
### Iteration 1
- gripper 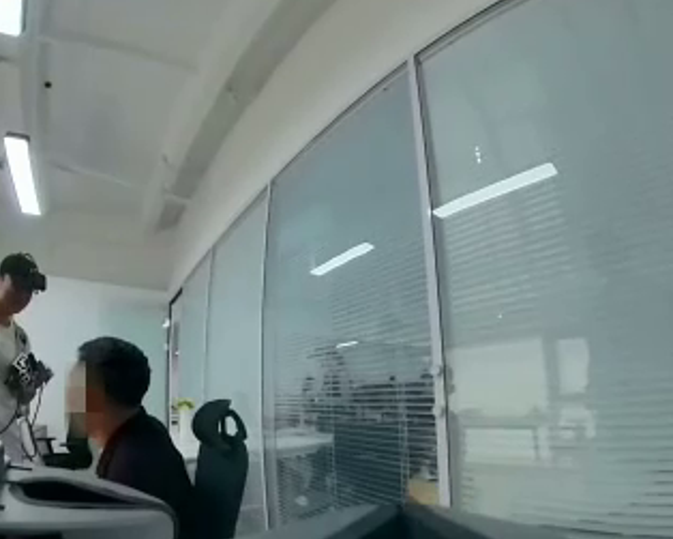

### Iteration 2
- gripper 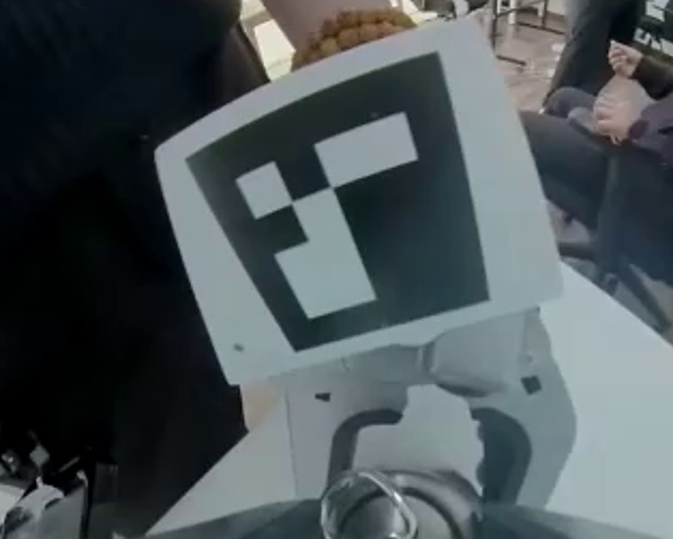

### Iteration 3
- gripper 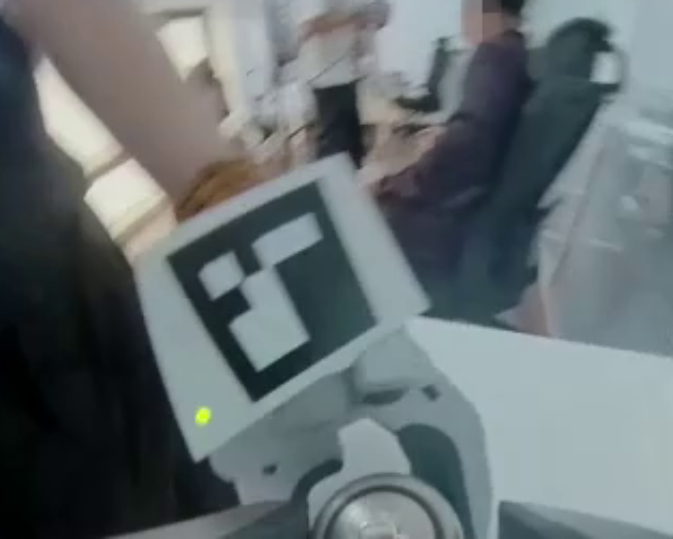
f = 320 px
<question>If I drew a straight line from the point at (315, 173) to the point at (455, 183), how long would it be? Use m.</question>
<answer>0.8 m</answer>
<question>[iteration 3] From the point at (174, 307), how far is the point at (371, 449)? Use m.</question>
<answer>0.2 m</answer>
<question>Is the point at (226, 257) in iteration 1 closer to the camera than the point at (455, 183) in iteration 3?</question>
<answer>no</answer>
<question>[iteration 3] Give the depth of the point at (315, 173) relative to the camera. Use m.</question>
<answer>0.1 m</answer>
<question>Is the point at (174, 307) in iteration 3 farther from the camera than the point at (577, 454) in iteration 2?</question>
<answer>no</answer>
